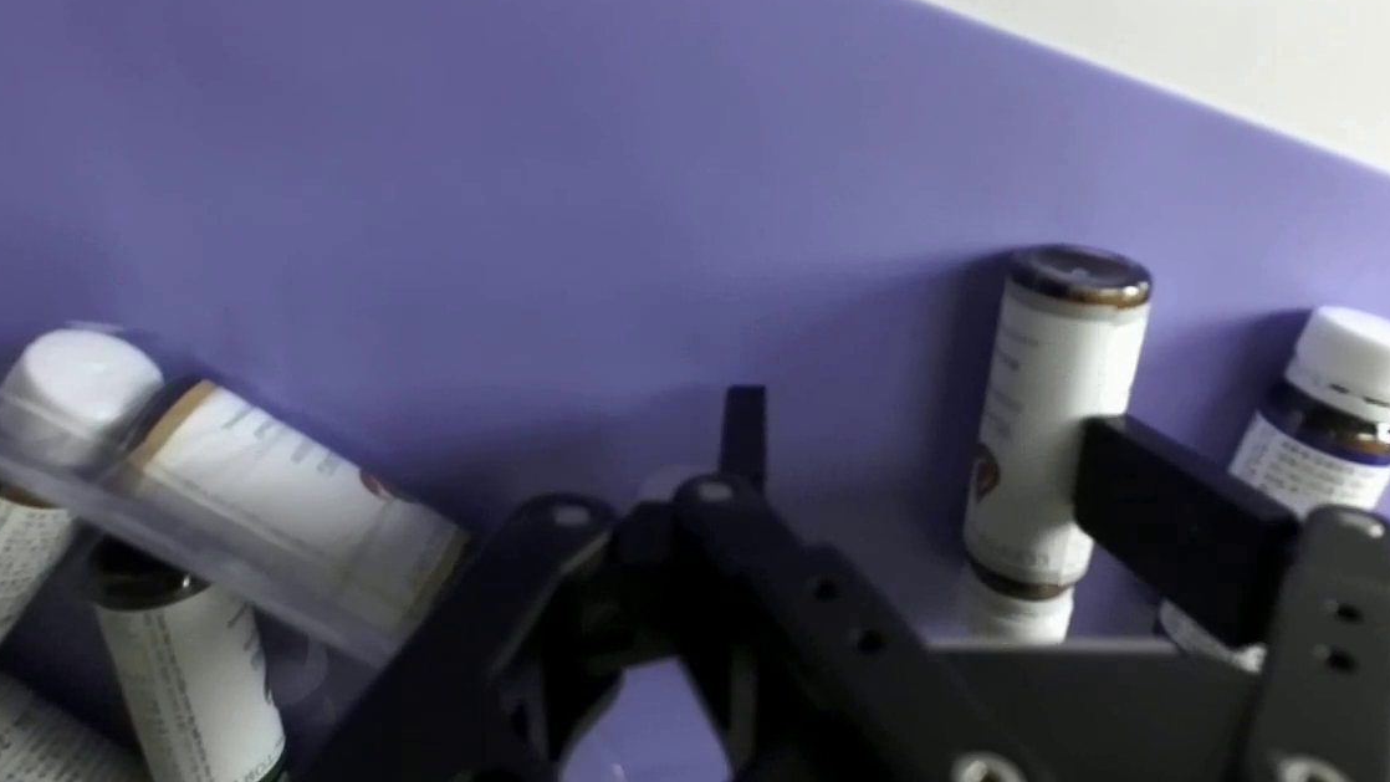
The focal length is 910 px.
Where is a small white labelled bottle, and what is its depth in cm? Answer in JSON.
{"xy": [1077, 292], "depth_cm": 15.2}
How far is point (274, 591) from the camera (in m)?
0.144
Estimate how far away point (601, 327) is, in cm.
17.1
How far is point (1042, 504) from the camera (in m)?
0.165
